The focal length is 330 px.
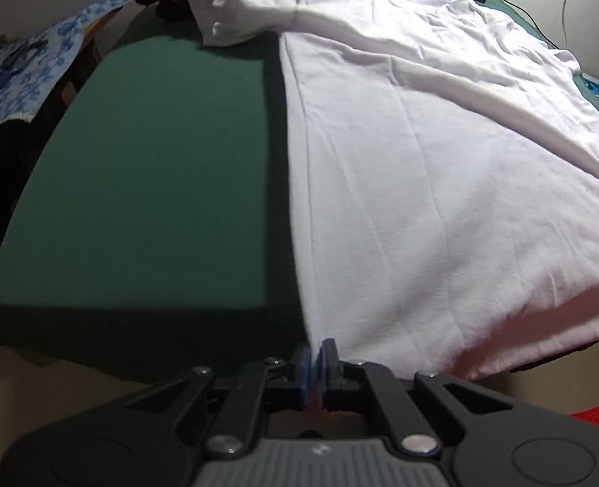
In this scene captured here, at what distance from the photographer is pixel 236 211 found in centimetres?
19.0

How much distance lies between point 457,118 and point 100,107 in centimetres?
31.5

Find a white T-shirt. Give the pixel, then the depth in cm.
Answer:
(425,183), 19.8 cm

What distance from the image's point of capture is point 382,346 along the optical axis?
0.472ft

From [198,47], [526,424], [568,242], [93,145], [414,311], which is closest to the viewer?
[526,424]

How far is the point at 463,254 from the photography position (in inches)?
6.88

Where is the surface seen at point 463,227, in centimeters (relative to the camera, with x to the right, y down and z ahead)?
(9.8, -1.0, 18.2)

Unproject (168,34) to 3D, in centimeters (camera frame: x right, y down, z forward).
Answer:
(-16.0, -25.0, 31.6)

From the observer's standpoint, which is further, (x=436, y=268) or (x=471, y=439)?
(x=436, y=268)

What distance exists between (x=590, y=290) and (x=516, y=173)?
10.6 centimetres

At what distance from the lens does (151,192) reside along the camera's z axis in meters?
0.197

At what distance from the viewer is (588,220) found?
0.189m

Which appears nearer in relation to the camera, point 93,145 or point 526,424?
point 526,424

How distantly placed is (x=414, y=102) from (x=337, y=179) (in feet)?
0.393

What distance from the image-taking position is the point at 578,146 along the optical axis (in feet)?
0.757

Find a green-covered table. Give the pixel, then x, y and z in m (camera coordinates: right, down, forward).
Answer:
(149,175), at (-0.101, -0.046, 0.204)

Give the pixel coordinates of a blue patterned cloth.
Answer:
[11, 81]

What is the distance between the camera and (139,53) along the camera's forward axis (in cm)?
29.5

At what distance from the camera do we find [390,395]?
0.245 feet

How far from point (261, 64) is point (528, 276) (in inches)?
10.77
